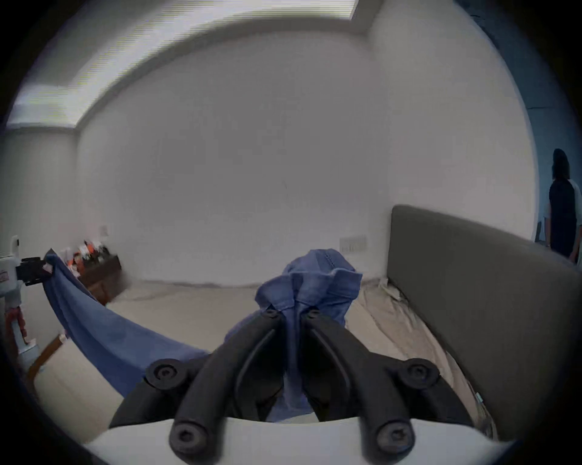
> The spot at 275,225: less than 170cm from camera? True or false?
True
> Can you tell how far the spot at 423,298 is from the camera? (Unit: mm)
603mm
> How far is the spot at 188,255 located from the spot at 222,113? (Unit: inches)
36.4in
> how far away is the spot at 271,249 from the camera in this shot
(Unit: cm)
101.4cm
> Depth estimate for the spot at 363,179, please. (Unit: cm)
89.3cm
